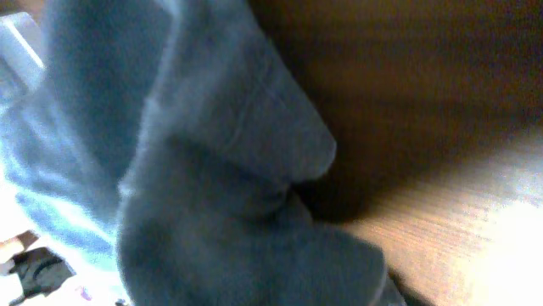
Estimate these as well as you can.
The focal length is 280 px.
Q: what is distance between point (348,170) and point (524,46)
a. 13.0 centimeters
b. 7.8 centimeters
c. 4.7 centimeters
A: c.
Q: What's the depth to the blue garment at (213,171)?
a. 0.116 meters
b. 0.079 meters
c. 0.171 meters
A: b.
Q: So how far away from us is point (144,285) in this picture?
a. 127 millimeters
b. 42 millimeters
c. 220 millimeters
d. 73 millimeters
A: d.
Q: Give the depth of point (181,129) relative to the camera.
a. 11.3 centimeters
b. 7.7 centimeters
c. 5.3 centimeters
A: b.
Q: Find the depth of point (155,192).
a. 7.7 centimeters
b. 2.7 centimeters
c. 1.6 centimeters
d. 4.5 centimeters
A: a.
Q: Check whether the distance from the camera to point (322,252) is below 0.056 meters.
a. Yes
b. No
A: b.
